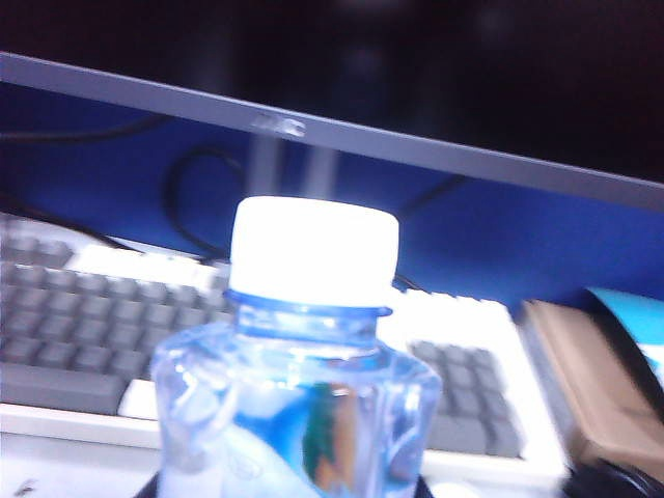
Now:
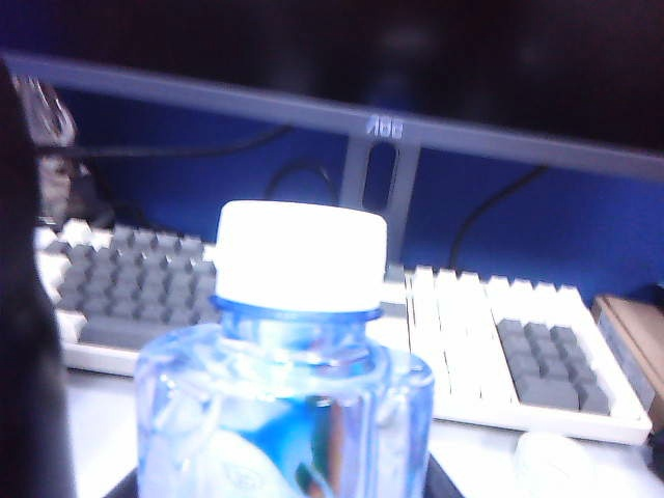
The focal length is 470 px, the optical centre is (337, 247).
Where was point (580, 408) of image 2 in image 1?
[488, 451]
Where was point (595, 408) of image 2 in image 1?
[504, 451]
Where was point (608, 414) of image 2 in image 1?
[518, 457]
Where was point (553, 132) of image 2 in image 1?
[467, 140]
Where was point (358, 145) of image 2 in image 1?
[264, 142]
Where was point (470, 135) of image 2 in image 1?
[372, 141]
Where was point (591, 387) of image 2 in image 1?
[503, 426]
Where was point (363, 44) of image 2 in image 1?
[239, 24]
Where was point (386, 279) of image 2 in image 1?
hidden
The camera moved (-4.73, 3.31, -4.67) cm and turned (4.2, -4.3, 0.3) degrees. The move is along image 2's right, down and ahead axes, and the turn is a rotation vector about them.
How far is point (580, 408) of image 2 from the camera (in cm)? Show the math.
In image 1: (488, 451)
Lens distortion: small
Without the rotation = (488, 451) rotated by (-4.2, 4.3, -0.3) degrees = (536, 499)
Disparity in y = 499 - 408 = 91 px
Pixels from centre = 499 - 247 = 252 px
Depth = (focal length * move down - pixels from centre * move ahead) / disparity = (470 * 3.31 - 252 * (-4.67)) / 91 = (1555.7 - (-1176.84)) / 91 = 2732.54 / 91 = 30.0 cm
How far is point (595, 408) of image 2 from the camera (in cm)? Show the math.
In image 1: (504, 451)
Lens distortion: small
Without the rotation = (504, 451) rotated by (-4.2, 4.3, -0.3) degrees = (553, 500)
Disparity in y = 500 - 408 = 92 px
Pixels from centre = 500 - 247 = 253 px
Depth = (focal length * move down - pixels from centre * move ahead) / disparity = (470 * 3.31 - 253 * (-4.67)) / 92 = (1555.7 - (-1181.51)) / 92 = 2737.21 / 92 = 29.8 cm
